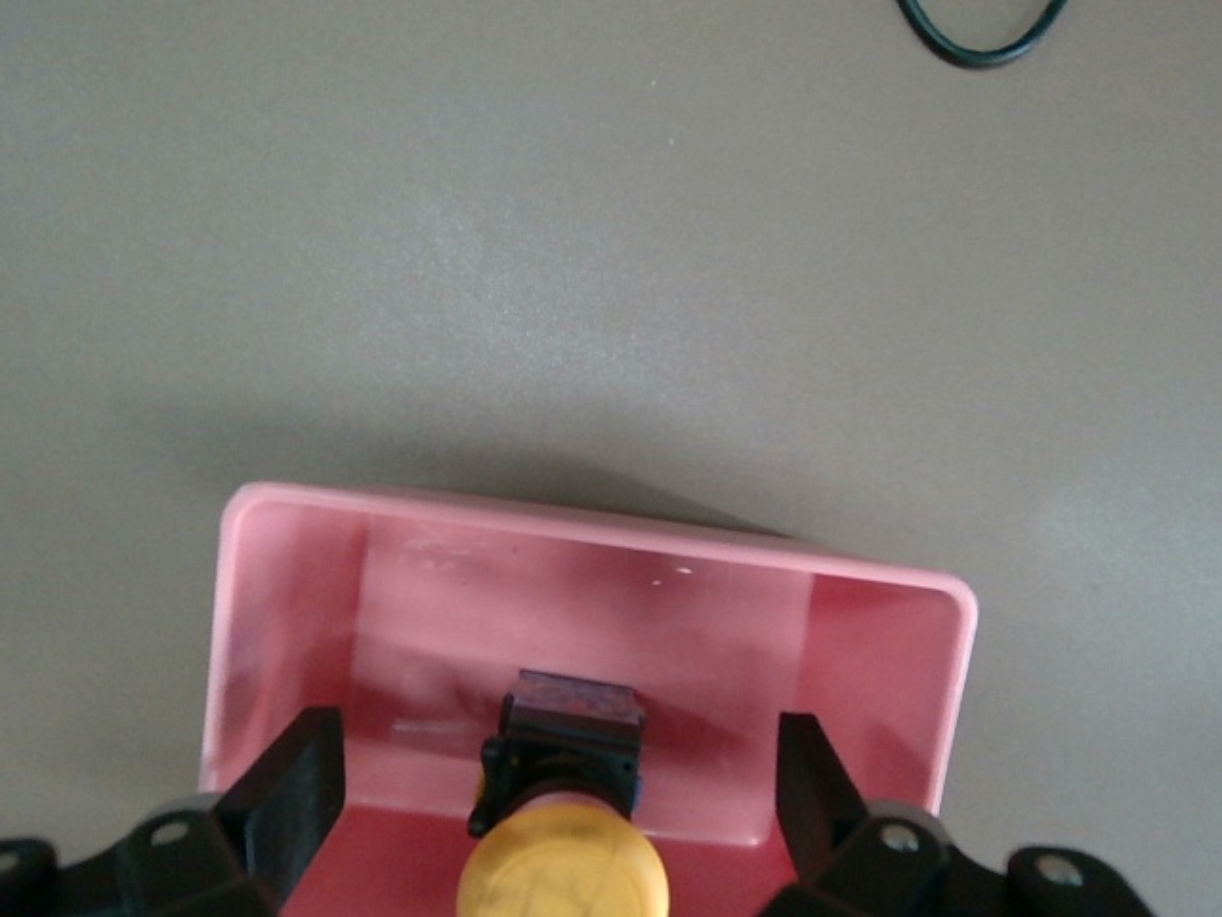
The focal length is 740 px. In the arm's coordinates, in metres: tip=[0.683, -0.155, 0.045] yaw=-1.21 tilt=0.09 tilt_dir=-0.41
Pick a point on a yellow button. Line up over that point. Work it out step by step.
Yellow button: pixel (562, 868)
Going straight down, the gripper lands at: (567, 730)
Error right in the picture ≈ -0.001 m
Error up in the picture ≈ -0.010 m
Picture right, in the arm's axes = (cos(yaw), sin(yaw)) = (cos(-1.21), sin(-1.21)) = (0.353, -0.936)
Picture up, in the arm's axes = (-sin(yaw), cos(yaw)) = (0.936, 0.353)
Move = error right × picture right + error up × picture up = -0.001 × (0.353, -0.936) + (-0.010) × (0.936, 0.353) = (-0.010, -0.003) m
Target = tip + move = (0.683, -0.155) + (-0.010, -0.003) = (0.673, -0.158) m
Distance to move = √((-0.010)² + (-0.003)²) = 0.010 m
Lined up before the move (within 0.02 m)? 0.010 < 0.02, so yes
